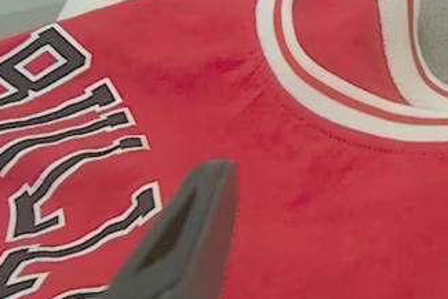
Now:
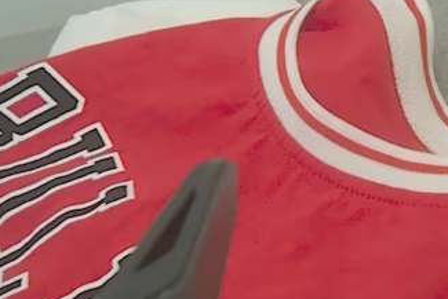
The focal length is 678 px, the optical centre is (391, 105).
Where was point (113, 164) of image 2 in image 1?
[125, 118]
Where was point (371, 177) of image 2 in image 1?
[362, 128]
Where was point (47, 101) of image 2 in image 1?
[58, 59]
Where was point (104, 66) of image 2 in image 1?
[109, 26]
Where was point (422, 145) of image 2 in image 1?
[408, 101]
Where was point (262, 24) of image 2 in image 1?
out of view
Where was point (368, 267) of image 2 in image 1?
[359, 209]
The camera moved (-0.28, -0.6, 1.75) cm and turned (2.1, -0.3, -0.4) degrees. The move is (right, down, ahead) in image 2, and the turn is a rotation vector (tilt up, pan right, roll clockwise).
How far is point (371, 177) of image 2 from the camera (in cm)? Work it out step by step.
In image 1: (362, 128)
Lens distortion: small
Corrected for the turn = (362, 128) rotated by (-2.1, 0.3, 0.4) degrees = (365, 153)
Parallax in y = 153 - 177 = -24 px
Pixels from centre = 153 - 105 = 48 px
Depth = (focal length × move down - pixels from centre × move ahead) / parallax = (678 × (-0.6) - 48 × 1.75) / (-24) = (-406.8 - 84) / (-24) = -490.8 / (-24) = 20.4 cm
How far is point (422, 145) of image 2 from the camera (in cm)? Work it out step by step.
In image 1: (408, 101)
Lens distortion: small
Corrected for the turn = (408, 101) rotated by (-2.1, 0.3, 0.4) degrees = (412, 126)
Parallax in y = 126 - 145 = -19 px
Pixels from centre = 126 - 105 = 21 px
Depth = (focal length × move down - pixels from centre × move ahead) / parallax = (678 × (-0.6) - 21 × 1.75) / (-19) = (-406.8 - 36.75) / (-19) = -443.55 / (-19) = 23.3 cm
